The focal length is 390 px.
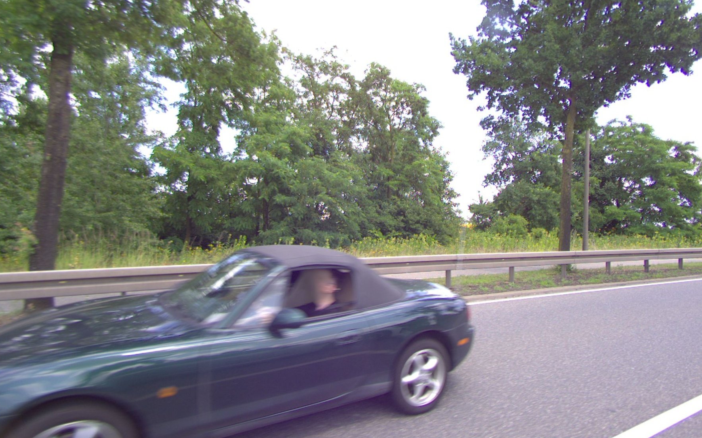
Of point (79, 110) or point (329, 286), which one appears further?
point (79, 110)

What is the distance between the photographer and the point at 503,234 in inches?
855

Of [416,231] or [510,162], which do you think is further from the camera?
[510,162]

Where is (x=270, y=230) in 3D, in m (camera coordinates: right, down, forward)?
(-3.38, 0.45, 16.26)

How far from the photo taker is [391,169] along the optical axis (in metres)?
24.8

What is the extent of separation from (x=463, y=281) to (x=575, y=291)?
6.35m

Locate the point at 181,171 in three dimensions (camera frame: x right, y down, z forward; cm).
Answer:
(-730, -197, 1666)

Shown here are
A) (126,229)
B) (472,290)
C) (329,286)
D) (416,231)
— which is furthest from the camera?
(416,231)

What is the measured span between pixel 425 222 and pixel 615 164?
21.2m

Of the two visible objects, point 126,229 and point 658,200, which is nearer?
point 126,229

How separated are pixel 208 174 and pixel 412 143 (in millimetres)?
12976

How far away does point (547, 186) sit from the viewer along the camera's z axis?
28.0 m

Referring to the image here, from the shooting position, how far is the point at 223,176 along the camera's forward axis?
17.5 m

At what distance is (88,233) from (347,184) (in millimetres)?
11772

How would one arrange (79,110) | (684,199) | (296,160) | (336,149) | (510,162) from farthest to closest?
(684,199) > (510,162) > (336,149) > (296,160) > (79,110)

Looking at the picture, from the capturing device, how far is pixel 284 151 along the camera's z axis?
17.4m

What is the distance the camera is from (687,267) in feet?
41.4

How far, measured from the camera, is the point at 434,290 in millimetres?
3517

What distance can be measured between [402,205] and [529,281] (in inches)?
559

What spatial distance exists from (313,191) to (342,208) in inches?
99.1

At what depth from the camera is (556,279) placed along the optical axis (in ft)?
30.6

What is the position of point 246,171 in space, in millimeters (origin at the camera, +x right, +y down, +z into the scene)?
(-4599, -2015, 17087)

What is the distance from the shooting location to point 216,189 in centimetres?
1678
